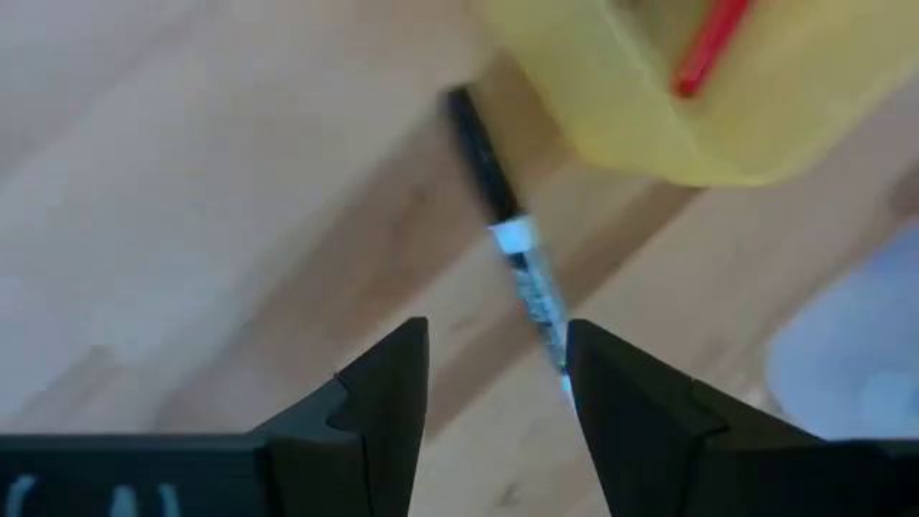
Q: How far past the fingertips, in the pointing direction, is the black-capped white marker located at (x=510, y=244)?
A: 6.0 cm.
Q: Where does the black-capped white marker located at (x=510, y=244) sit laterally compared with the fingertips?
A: Right: 0.7 cm.
